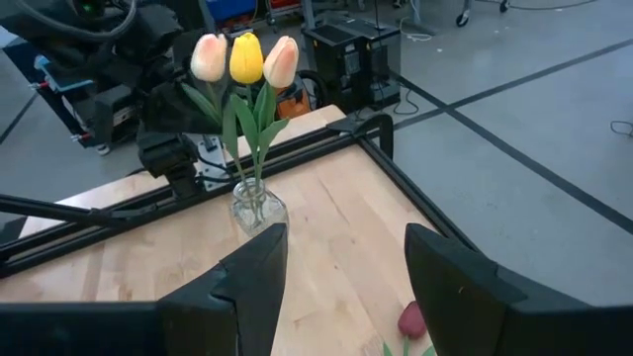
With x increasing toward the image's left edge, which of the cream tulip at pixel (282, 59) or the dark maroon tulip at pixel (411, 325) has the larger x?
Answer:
The cream tulip
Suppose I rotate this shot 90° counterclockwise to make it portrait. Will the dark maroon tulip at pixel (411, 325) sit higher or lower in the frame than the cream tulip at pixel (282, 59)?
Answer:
Higher
